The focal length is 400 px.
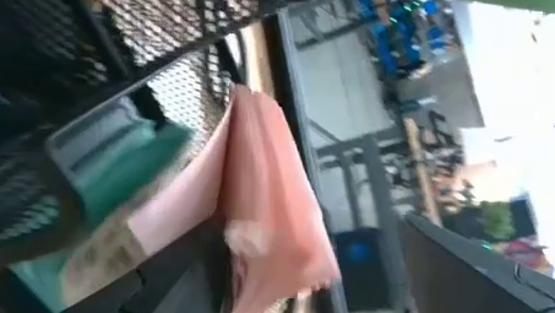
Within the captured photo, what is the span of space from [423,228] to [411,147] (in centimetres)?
279.6

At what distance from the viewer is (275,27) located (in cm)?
35.8

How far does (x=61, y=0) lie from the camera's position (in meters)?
0.113

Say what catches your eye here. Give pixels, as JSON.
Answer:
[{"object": "green-white block", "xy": [112, 172]}, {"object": "mesh wall", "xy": [141, 19]}]

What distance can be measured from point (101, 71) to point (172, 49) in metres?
0.023

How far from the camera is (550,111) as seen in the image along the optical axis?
3063 mm

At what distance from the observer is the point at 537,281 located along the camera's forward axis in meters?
0.069

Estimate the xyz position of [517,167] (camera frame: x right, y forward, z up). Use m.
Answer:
(1.854, 3.023, -0.084)

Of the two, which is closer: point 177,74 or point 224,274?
point 224,274

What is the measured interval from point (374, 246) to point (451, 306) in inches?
96.97

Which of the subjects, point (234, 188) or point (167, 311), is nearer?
point (167, 311)

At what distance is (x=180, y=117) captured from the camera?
20.7 cm

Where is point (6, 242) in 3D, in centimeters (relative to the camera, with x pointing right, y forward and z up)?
(-6.1, 9.0, -1.9)

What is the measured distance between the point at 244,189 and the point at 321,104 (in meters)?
3.654

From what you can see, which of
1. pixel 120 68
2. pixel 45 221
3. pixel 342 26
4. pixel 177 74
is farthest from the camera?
pixel 342 26

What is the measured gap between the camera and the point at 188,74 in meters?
0.223

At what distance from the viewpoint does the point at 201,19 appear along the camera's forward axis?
0.413 feet

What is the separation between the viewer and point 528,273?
7.3cm
